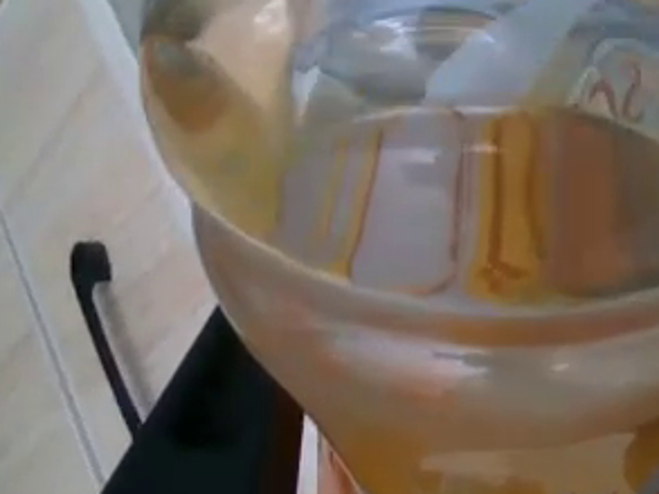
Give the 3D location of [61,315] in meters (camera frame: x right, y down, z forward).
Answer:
(-0.140, 0.036, 0.411)

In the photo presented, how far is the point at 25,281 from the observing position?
43.9cm

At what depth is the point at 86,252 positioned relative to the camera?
14.95 inches

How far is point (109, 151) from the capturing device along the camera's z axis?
0.364 meters

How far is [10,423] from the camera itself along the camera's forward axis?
469mm

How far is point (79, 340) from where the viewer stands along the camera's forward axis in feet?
1.307

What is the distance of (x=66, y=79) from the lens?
386 millimetres

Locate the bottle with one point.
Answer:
[493,232]

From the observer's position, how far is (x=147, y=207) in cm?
34.3

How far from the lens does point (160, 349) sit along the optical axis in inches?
13.78

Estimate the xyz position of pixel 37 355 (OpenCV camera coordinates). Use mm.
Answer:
(-162, 61, 436)
